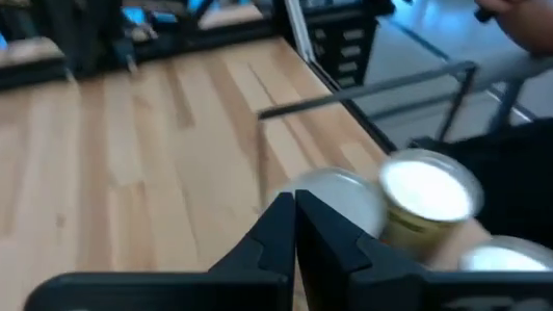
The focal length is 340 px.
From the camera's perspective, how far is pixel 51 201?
402 millimetres

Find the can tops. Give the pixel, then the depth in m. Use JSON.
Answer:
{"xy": [424, 196], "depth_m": 0.242}

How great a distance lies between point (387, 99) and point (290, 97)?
152.4 cm

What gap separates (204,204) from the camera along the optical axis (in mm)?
406

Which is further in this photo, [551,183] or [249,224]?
[551,183]

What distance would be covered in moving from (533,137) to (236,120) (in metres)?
0.513

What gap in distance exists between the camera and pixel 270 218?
0.275 ft

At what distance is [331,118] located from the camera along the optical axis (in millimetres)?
522

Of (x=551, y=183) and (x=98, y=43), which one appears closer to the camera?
(x=98, y=43)

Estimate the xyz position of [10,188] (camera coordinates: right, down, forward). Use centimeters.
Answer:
(-34.1, 4.3, 41.3)

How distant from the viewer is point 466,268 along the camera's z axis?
20.3cm

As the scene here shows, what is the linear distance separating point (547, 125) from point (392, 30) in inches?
87.68

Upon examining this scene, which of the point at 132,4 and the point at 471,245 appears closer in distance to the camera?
the point at 132,4

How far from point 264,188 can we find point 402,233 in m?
0.209

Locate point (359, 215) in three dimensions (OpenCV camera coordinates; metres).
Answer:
(0.055, 0.041, 0.231)

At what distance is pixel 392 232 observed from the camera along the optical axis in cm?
24.9

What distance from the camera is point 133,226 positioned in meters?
0.383

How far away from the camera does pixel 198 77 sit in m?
0.595
